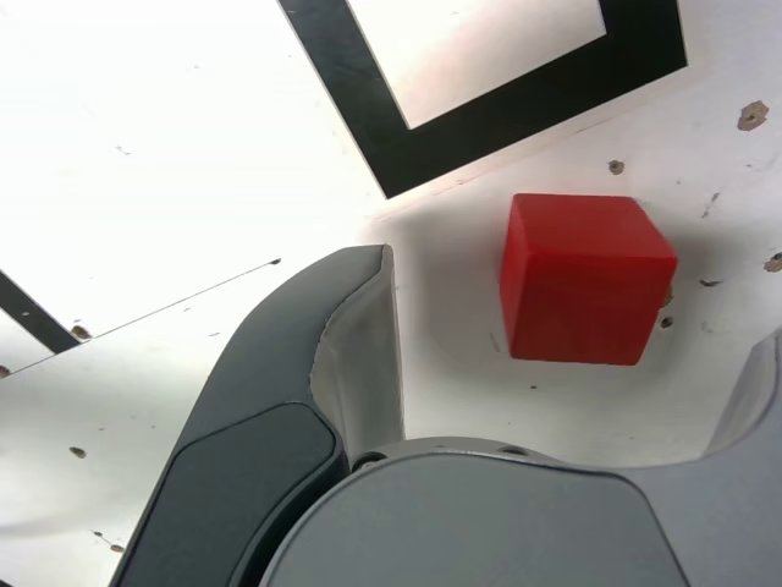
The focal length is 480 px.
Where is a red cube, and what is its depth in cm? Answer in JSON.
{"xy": [584, 294], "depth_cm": 13.3}
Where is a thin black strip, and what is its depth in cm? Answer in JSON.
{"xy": [29, 316], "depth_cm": 22.1}
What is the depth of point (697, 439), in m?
0.22
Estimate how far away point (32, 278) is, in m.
0.21
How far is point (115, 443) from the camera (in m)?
0.27
